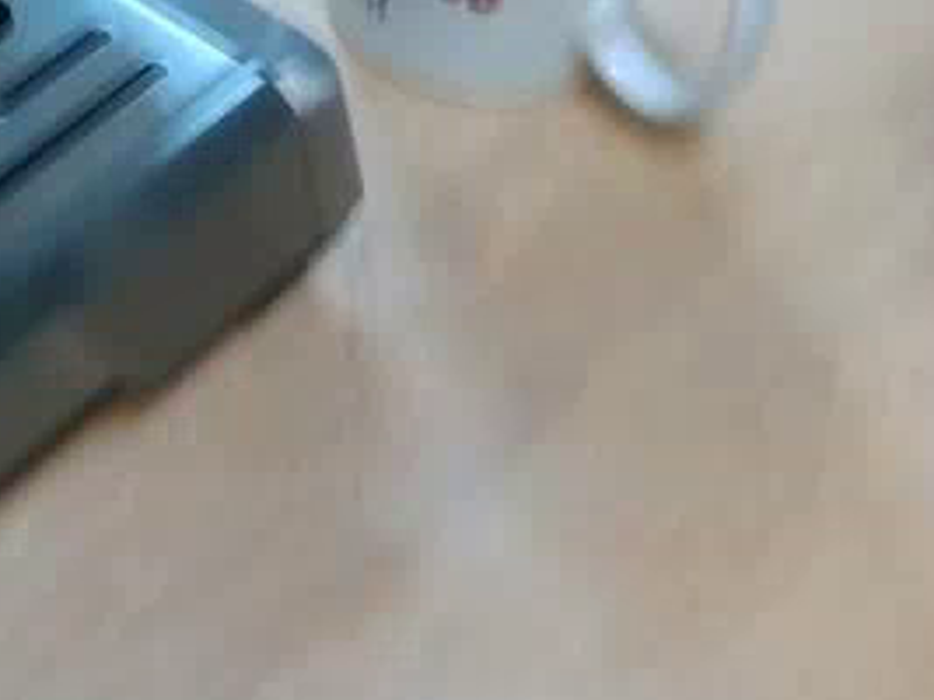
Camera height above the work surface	36.1 cm
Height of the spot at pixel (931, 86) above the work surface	0.0 cm
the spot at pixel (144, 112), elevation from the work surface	5.8 cm
